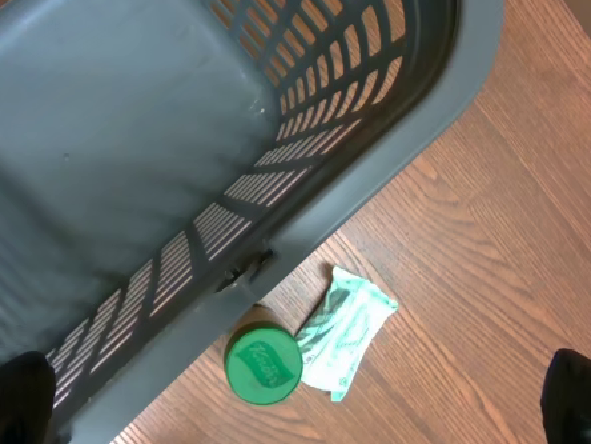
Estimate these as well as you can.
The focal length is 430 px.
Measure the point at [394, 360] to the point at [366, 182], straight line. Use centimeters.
35.8 centimeters.
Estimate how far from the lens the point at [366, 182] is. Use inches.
6.6 inches.
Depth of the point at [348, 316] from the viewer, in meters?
0.433 meters.
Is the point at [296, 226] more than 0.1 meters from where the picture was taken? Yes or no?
Yes.
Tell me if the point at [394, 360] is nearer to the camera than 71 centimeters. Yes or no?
Yes.
